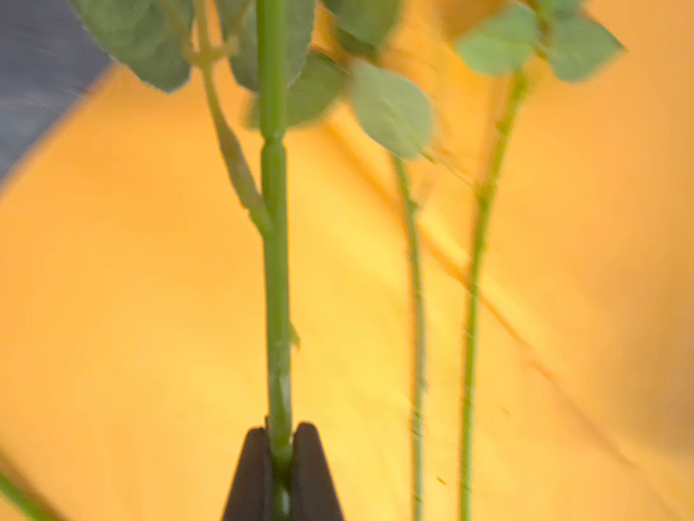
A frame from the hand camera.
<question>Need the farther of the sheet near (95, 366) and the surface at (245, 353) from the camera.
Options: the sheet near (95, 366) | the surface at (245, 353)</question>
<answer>the surface at (245, 353)</answer>
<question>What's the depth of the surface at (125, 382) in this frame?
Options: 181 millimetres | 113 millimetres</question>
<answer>181 millimetres</answer>
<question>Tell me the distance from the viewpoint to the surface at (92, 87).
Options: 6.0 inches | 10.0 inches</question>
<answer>6.0 inches</answer>
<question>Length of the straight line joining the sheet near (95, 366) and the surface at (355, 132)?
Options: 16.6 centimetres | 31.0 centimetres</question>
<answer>16.6 centimetres</answer>
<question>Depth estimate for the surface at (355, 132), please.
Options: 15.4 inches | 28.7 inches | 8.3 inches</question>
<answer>8.3 inches</answer>
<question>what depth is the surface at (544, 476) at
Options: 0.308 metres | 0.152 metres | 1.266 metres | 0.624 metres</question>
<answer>0.308 metres</answer>
